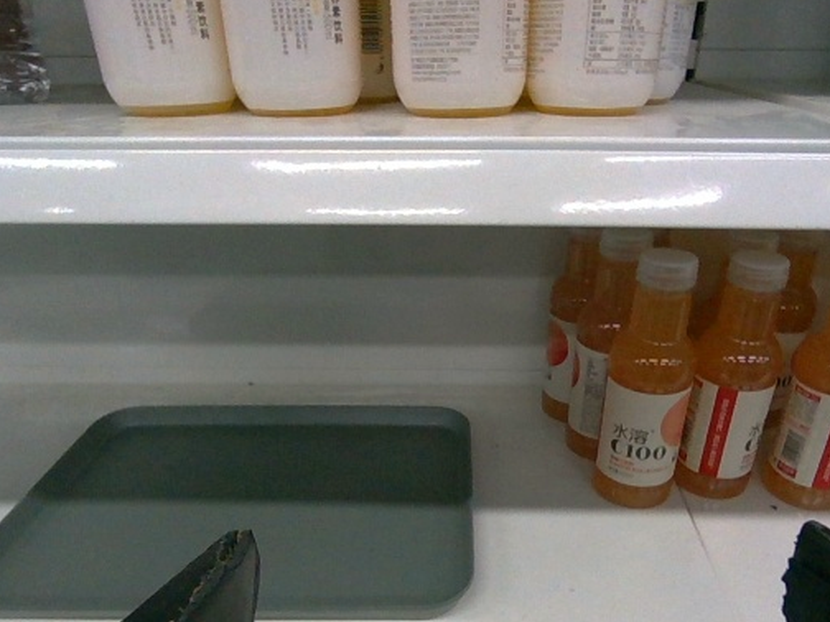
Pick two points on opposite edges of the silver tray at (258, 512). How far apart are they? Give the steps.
True size ≈ 35.4 cm
Endpoints: (10, 512), (471, 512)
Size in pixels = 471 - 10 = 461 px
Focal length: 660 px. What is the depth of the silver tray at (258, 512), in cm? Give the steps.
Distance from the camera = focal length × true size / size in pixels = 660 × 35.4 / 461 = 50.7 cm
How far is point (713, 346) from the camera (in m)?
0.48
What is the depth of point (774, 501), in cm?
52.9
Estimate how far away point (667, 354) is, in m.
0.47
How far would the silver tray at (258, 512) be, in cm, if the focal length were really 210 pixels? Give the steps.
Distance from the camera = focal length × true size / size in pixels = 210 × 35.4 / 461 = 16.1 cm
